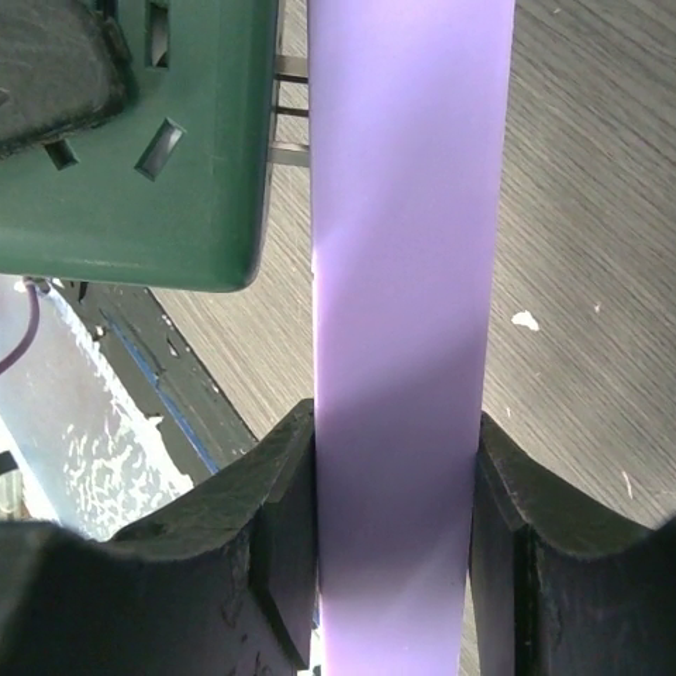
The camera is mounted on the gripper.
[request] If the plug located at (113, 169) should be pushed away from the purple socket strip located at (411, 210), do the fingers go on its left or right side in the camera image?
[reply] right
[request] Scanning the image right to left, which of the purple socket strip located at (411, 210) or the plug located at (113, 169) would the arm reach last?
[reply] the plug
